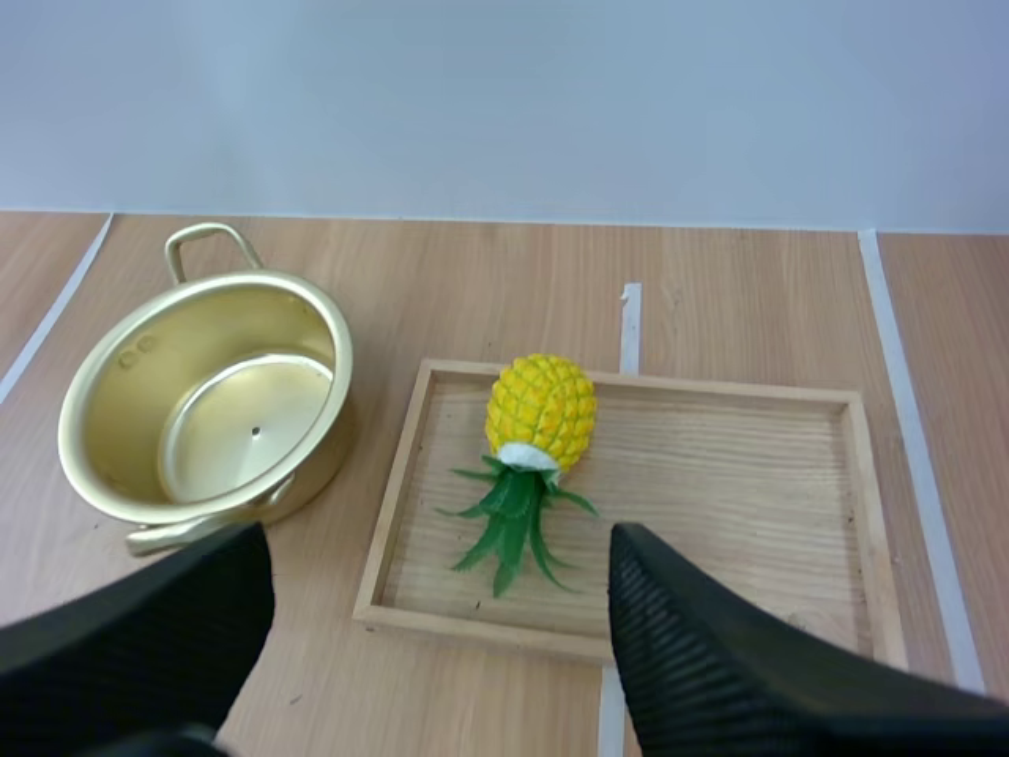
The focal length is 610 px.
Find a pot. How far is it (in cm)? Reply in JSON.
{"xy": [208, 413], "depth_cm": 39.9}
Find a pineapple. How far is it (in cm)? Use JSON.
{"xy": [541, 409], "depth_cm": 31.4}
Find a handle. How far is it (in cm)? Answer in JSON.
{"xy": [148, 540], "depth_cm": 27.1}
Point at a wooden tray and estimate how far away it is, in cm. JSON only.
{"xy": [751, 477], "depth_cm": 34.2}
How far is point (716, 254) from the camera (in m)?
0.44
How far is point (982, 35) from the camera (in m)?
0.32
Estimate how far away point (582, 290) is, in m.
0.44
